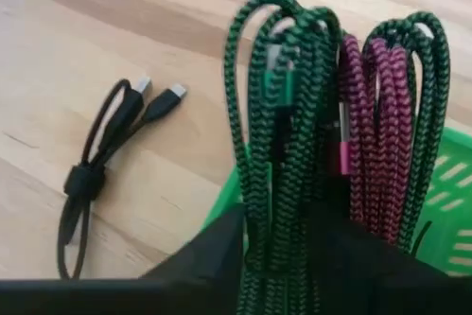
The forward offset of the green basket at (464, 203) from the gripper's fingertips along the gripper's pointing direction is 2.5cm.
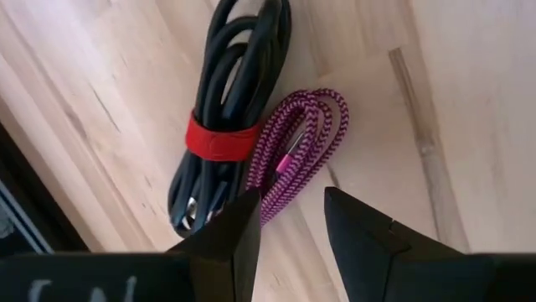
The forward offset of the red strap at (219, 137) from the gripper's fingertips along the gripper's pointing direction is 0.7cm.
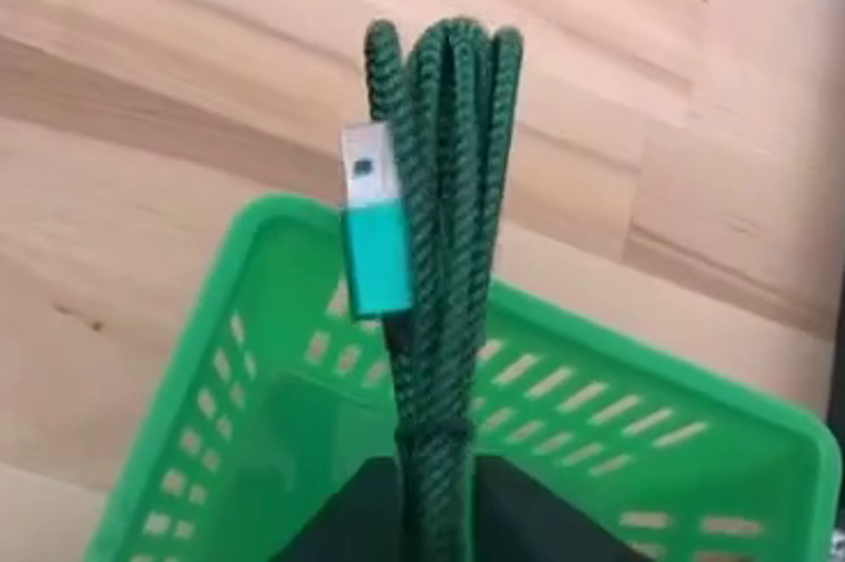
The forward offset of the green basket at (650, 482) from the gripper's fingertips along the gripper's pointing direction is 4.1cm.
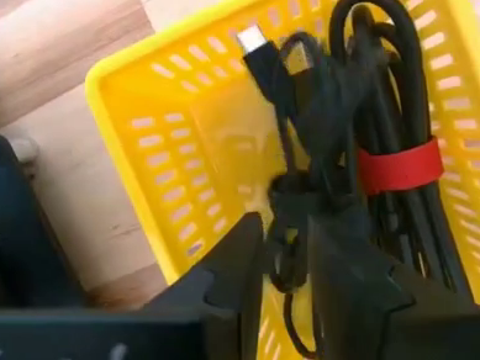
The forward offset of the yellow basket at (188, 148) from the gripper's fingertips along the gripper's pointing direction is 6.1cm.
